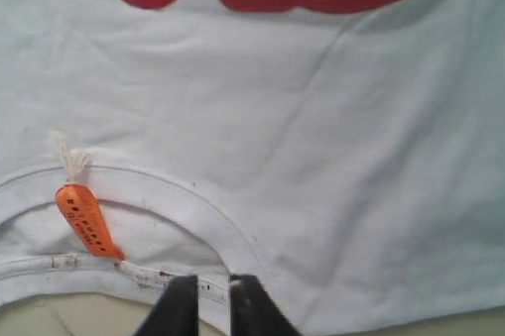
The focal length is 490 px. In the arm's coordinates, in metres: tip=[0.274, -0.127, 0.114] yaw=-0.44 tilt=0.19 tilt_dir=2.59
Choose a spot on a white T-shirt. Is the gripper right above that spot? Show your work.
White T-shirt: at (289, 145)
Spot straight below the gripper: (260, 164)
Gap right in the picture ≈ 0.013 m
Gap up in the picture ≈ 0.010 m
Picture right, in the arm's axes = (cos(yaw), sin(yaw)) = (cos(-0.44), sin(-0.44)) = (0.905, -0.426)
Picture up, in the arm's axes = (-sin(yaw), cos(yaw)) = (0.426, 0.905)
Move = gap right × picture right + gap up × picture up = 0.013 × (0.905, -0.426) + 0.010 × (0.426, 0.905) = (0.016, 0.004) m
Goal = tip + move = (0.274, -0.127) + (0.016, 0.004) = (0.290, -0.123) m
Distance to move = √(0.016² + 0.004²) = 0.016 m
Lined up (within 0.02 m)? 0.016 < 0.02, so yes
